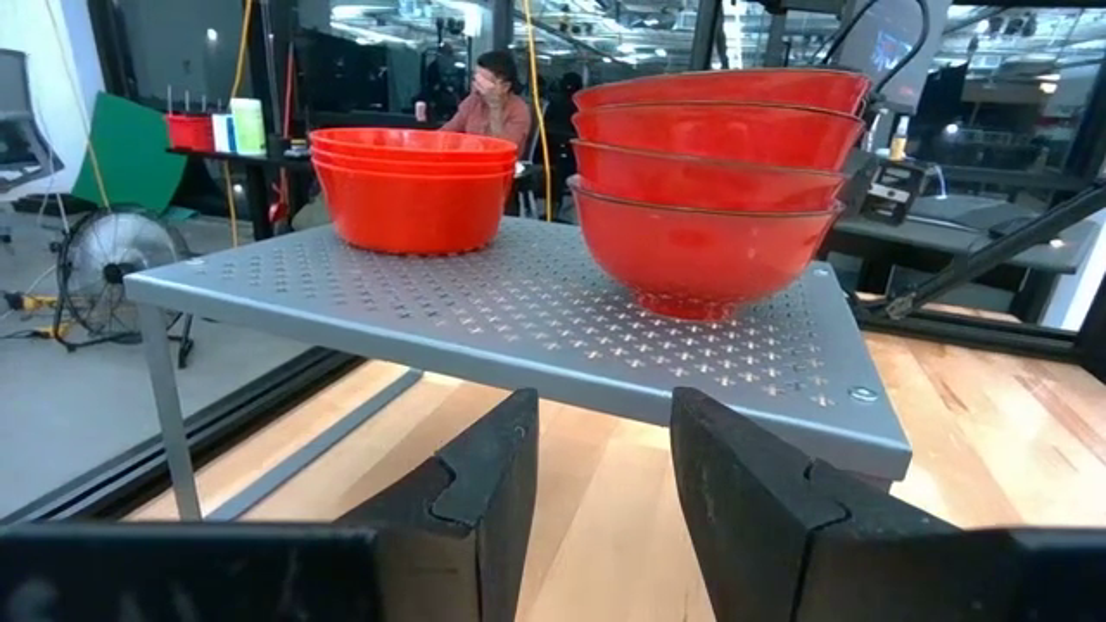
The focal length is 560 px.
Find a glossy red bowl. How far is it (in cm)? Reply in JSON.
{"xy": [420, 215], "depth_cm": 31.4}
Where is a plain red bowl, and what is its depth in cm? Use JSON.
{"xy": [797, 137], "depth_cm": 19.7}
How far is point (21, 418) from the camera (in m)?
1.993
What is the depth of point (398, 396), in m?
0.476
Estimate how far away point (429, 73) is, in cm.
354.1
